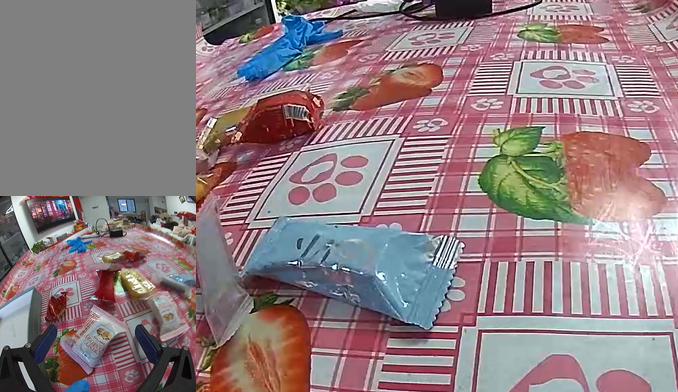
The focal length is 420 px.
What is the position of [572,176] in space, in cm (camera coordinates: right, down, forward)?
(6.1, -1.0, 18.5)

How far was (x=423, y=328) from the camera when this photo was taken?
13.3 centimetres

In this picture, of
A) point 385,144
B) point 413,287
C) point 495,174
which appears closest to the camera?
point 413,287

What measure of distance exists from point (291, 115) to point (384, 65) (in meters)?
0.120

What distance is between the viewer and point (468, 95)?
27.3 cm

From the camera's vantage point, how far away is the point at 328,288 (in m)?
0.150

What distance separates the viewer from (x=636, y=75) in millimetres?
271

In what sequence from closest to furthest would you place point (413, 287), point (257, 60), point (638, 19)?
point (413, 287) < point (638, 19) < point (257, 60)

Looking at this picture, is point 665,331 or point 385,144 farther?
point 385,144

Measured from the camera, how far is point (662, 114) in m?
0.221

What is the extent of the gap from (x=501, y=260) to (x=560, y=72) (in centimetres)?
18.9

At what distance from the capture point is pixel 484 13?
45.7 cm

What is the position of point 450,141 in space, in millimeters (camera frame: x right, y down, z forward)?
(6, -30, 226)

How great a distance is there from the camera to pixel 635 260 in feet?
0.458

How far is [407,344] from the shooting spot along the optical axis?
0.431 ft

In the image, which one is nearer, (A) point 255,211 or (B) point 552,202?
(B) point 552,202

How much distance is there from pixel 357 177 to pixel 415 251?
0.078 m

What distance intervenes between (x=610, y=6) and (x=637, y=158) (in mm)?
359

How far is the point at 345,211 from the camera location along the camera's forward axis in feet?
0.641

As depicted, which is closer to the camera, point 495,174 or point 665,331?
point 665,331

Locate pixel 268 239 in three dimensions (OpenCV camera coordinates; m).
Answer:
(-0.073, 0.014, 0.169)

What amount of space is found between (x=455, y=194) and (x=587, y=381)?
0.342ft

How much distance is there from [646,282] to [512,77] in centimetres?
19.7
